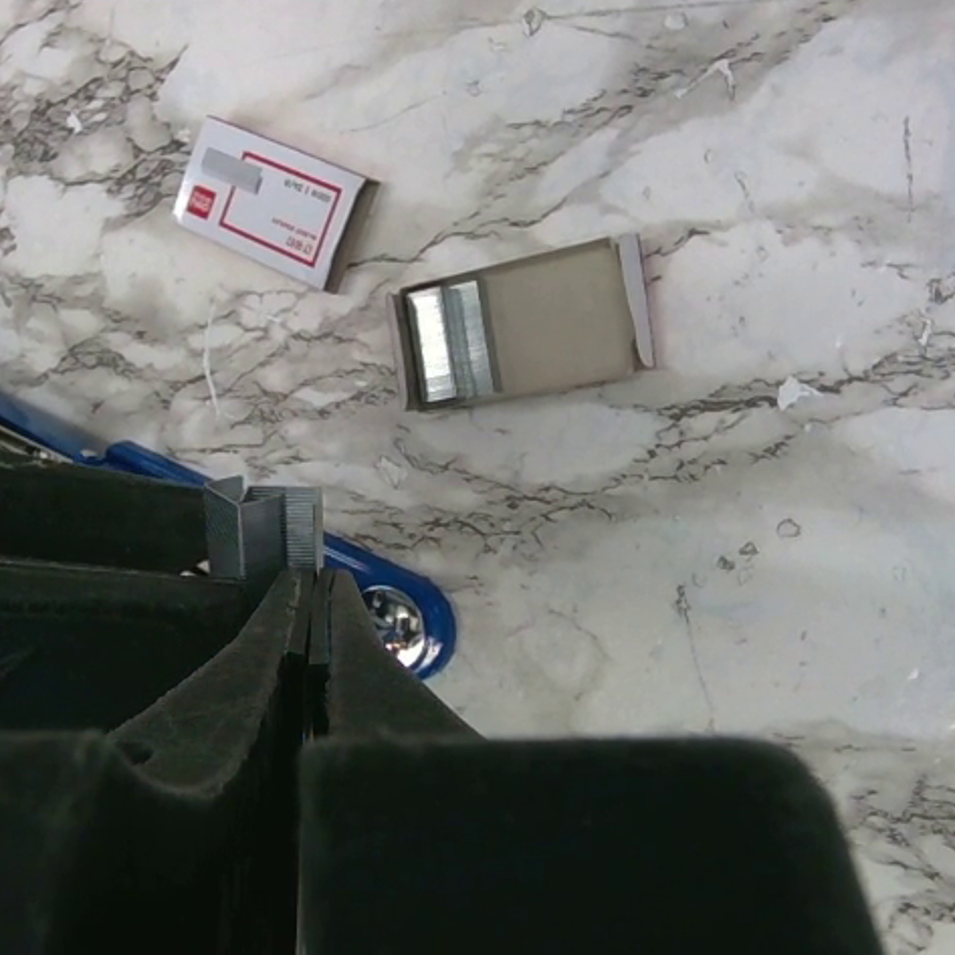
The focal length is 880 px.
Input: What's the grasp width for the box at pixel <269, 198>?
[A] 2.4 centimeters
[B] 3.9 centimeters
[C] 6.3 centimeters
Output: B
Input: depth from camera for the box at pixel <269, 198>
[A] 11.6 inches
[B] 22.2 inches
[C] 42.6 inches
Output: A
